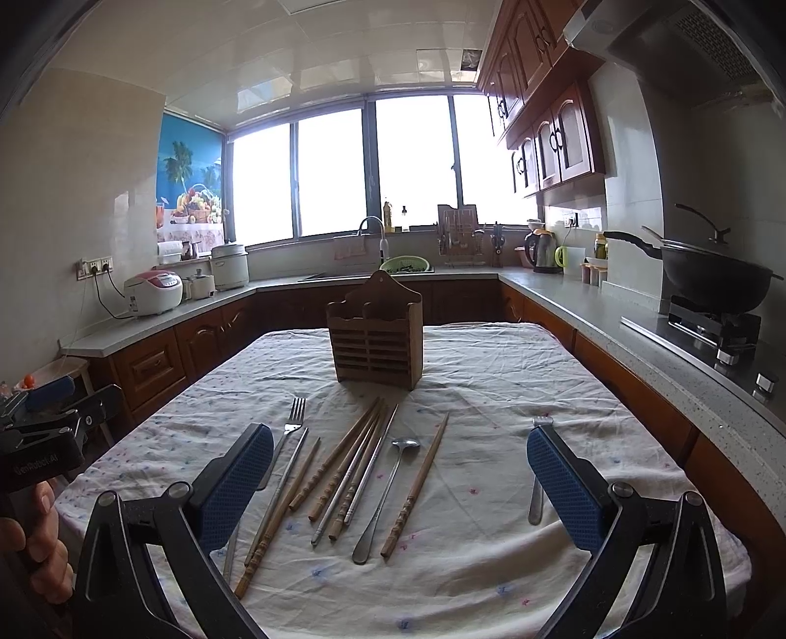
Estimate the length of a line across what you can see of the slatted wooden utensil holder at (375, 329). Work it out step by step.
Real size ≈ 18.8 cm
Edge pixels: (375, 273), (375, 381)
Apparent size = 381 - 273 = 108 px
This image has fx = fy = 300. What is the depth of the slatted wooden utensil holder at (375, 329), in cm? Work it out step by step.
Depth = focal length * real size / apparent size = 300 * 18.8 / 108 = 52.2 cm
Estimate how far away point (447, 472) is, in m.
0.297
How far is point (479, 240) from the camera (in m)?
1.866
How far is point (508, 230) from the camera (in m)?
1.983
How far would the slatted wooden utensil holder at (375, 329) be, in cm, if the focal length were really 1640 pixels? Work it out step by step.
Depth = focal length * real size / apparent size = 1640 * 18.8 / 108 = 285.5 cm
